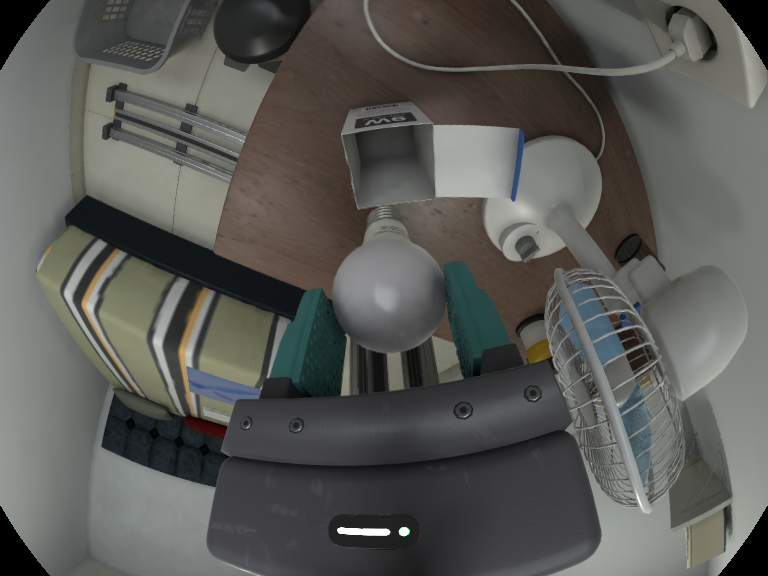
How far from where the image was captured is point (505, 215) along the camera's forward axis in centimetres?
32.3

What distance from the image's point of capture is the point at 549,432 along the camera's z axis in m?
0.047

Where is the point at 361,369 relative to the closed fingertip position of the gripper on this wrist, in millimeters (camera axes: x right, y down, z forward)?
(-75, 254, 697)

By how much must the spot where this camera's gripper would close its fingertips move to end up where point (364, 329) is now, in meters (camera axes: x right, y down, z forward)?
(-0.011, 0.009, -0.017)

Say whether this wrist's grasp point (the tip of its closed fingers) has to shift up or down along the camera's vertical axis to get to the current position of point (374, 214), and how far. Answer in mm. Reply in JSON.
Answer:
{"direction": "up", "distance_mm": 57}

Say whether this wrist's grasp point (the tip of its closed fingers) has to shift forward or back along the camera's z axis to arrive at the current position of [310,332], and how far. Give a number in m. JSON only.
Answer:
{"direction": "back", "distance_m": 0.030}

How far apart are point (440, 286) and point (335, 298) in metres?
0.049

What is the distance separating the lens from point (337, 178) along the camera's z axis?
300mm

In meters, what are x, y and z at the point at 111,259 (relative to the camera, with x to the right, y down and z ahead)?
(-1.316, -0.138, 0.794)

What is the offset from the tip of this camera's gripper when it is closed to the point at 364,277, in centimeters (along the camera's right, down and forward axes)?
(-1.1, -1.3, -2.0)

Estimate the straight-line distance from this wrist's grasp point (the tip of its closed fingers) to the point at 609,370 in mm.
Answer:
222

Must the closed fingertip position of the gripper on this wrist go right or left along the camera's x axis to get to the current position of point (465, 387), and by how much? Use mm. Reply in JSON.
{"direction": "right", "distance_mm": 17}

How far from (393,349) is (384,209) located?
93 mm

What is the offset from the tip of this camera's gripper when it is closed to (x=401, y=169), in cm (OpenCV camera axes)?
(1.5, -13.1, 12.6)

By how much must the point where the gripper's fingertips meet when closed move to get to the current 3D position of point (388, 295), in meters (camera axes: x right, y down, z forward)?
(-0.001, -0.005, -0.023)

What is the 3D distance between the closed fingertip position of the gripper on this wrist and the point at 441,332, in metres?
0.470

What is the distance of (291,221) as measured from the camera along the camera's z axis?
341mm

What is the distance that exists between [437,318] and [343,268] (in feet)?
0.162

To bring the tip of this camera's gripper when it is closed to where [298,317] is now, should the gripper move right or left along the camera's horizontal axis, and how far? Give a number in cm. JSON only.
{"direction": "left", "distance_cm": 3.9}

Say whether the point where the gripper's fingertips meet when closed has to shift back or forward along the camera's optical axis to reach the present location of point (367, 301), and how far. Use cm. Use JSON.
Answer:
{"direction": "back", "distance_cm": 2.1}
